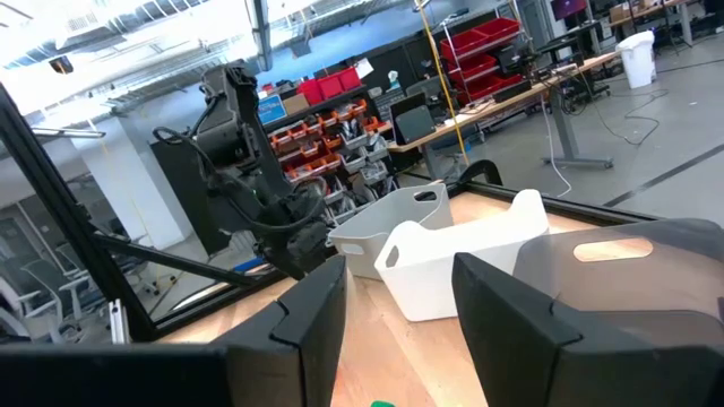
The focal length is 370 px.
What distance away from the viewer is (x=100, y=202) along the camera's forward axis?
451.6 centimetres

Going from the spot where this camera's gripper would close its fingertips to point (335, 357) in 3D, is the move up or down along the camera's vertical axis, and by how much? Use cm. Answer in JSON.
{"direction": "down", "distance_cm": 1.8}

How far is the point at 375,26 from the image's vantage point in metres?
4.89

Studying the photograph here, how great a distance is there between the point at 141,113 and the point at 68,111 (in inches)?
29.63

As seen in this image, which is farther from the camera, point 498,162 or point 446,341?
point 498,162

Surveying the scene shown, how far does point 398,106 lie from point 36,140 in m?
1.93

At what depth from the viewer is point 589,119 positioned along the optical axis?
12.745 feet

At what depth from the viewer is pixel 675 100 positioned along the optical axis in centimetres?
344.5

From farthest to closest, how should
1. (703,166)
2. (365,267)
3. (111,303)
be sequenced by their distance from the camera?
1. (703,166)
2. (111,303)
3. (365,267)

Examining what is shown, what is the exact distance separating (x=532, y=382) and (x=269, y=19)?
5227mm

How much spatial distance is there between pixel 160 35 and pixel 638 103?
5252 millimetres

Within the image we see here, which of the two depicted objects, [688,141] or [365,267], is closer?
[365,267]

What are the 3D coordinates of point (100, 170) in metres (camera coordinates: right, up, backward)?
(-3.265, 0.440, -4.500)

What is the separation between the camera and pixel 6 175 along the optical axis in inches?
141.74

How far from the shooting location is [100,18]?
3.43 metres

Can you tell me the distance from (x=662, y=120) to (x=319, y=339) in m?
4.08

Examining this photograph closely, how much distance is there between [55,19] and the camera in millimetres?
3347

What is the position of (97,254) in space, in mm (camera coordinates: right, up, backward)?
(-485, -90, -662)

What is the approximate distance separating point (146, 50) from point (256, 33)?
49.68 inches

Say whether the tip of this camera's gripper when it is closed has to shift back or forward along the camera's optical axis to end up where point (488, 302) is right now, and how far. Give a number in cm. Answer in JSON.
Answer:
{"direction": "back", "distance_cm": 2.8}

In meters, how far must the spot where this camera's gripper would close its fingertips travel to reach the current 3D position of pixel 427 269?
0.30

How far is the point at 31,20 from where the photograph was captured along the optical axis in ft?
10.81

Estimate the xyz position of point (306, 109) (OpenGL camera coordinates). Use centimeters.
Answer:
(-36.1, 60.7, -230.2)

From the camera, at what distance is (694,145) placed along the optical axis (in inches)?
97.65

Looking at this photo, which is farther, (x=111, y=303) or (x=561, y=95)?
(x=561, y=95)

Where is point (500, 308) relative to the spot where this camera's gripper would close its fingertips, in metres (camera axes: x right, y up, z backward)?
(0.018, -0.003, 0.034)

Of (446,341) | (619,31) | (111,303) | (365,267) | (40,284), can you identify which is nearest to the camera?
(446,341)
